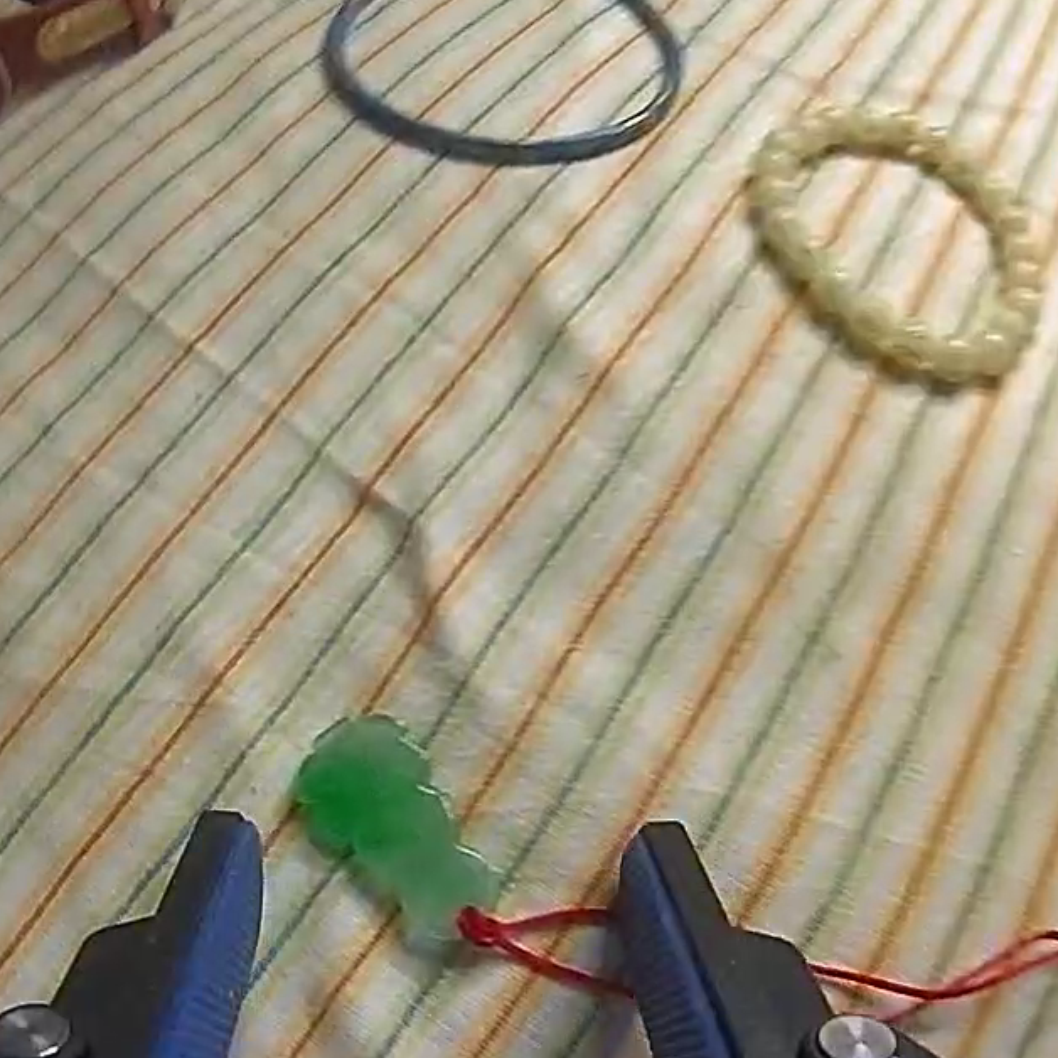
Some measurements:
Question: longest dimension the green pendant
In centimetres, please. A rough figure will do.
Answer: 3 centimeters

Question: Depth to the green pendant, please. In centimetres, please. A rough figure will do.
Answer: 13 centimeters

